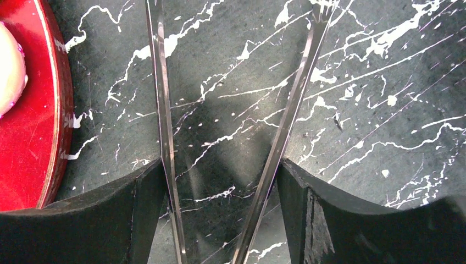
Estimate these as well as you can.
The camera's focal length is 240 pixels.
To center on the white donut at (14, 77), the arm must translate left.
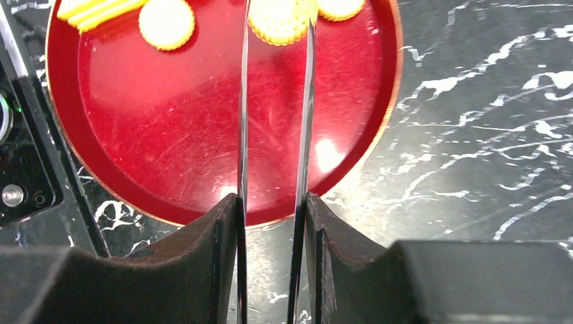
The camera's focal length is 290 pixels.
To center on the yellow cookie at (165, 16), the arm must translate left.
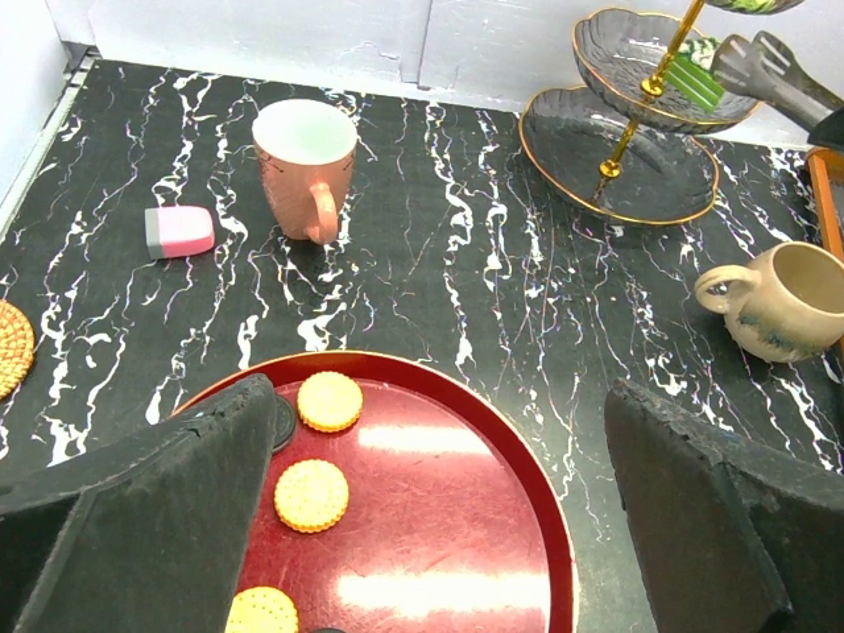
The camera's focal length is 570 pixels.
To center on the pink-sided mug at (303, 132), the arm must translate left.
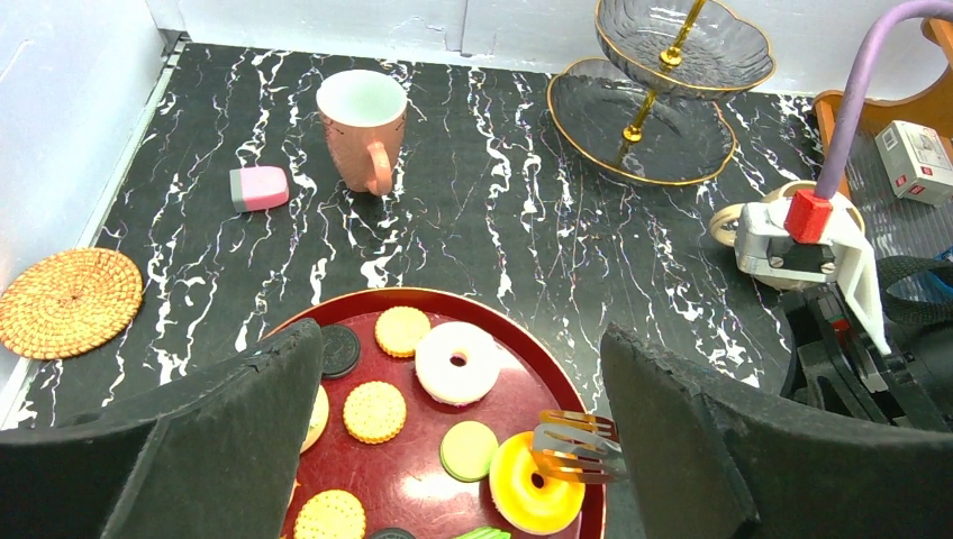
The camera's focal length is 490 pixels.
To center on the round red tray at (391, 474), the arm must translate left.
